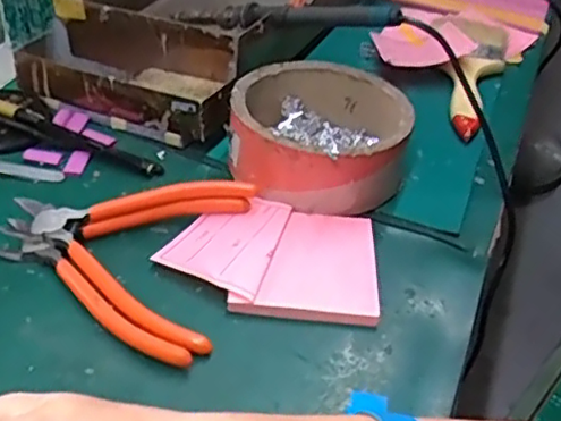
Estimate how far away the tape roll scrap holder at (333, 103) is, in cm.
48.6
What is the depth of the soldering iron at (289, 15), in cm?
52.8
